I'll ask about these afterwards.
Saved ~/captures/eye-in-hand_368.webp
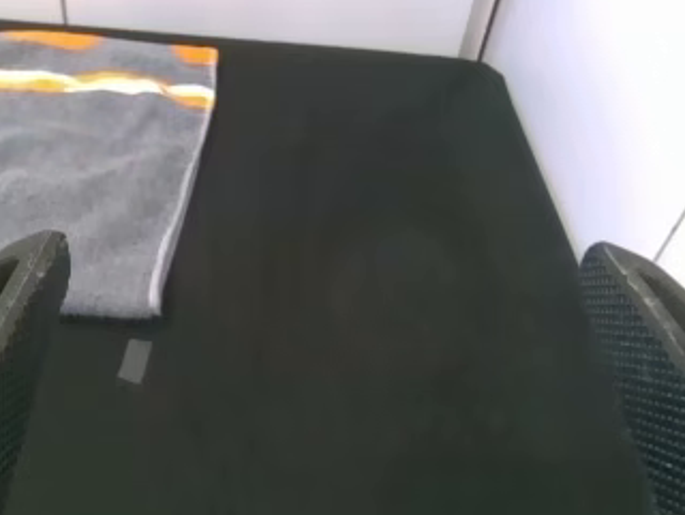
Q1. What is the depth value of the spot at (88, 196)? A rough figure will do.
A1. The camera is separated from the spot at (88, 196) by 48 centimetres.

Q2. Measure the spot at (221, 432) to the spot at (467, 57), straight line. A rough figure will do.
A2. The spot at (221, 432) and the spot at (467, 57) are 52 centimetres apart.

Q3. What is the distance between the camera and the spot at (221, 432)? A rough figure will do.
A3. From where the picture was taken, the spot at (221, 432) is about 36 centimetres away.

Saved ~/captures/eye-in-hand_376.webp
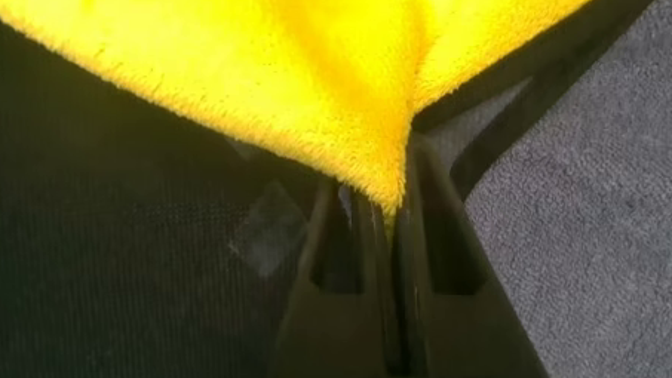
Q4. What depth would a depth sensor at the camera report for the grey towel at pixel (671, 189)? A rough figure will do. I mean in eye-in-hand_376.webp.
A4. The camera depth at the grey towel at pixel (671, 189) is 17 centimetres.

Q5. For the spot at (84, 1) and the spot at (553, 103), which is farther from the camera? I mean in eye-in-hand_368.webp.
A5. Comparing the spot at (553, 103) and the spot at (84, 1), the more distant object is the spot at (84, 1).

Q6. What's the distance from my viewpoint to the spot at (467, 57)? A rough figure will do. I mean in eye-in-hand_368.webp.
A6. The distance from the camera to the spot at (467, 57) is 75 centimetres.

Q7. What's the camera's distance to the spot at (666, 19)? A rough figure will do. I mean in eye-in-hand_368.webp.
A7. Looking through the camera, the spot at (666, 19) is about 44 centimetres away.

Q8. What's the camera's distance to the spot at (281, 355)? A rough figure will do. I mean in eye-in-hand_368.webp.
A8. Seen from the camera, the spot at (281, 355) lies at a depth of 41 centimetres.

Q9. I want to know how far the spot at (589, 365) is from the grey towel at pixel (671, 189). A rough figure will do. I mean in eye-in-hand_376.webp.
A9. Going straight from the spot at (589, 365) to the grey towel at pixel (671, 189) covers 7 centimetres.

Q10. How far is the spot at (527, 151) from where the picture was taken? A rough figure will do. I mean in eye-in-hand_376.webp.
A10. Along the camera's viewing axis, the spot at (527, 151) is 16 centimetres out.

